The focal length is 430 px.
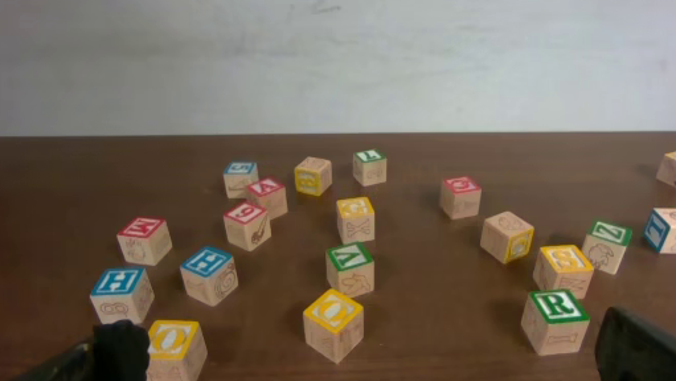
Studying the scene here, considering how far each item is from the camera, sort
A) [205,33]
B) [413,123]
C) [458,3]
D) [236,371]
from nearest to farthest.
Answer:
[236,371], [458,3], [205,33], [413,123]

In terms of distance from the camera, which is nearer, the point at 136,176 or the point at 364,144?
the point at 136,176

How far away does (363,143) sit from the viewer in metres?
0.60

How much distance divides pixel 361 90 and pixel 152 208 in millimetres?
307

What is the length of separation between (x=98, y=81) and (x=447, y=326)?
1.858 feet

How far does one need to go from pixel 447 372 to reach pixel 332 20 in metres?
0.44

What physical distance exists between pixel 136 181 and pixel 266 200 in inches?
7.74

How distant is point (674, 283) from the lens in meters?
0.34

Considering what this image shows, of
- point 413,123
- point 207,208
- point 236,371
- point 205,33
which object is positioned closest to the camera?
point 236,371

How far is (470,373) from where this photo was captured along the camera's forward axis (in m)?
0.28

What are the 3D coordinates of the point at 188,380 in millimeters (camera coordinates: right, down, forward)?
(-94, 120, 274)

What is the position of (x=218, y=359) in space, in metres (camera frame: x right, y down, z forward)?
(-0.082, 0.116, 0.300)

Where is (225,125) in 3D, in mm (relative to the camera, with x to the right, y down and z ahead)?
(-163, -95, 634)

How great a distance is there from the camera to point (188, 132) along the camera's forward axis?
64.4 centimetres

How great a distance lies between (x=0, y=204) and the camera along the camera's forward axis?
0.49m

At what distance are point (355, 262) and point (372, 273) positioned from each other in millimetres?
18

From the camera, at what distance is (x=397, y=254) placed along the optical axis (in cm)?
38.7

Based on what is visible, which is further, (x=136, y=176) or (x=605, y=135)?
(x=605, y=135)

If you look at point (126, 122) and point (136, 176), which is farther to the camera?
point (126, 122)

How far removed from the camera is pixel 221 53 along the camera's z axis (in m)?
0.58

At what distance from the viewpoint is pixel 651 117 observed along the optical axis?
59.6cm

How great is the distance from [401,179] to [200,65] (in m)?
0.32

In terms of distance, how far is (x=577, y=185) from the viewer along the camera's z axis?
48.1cm
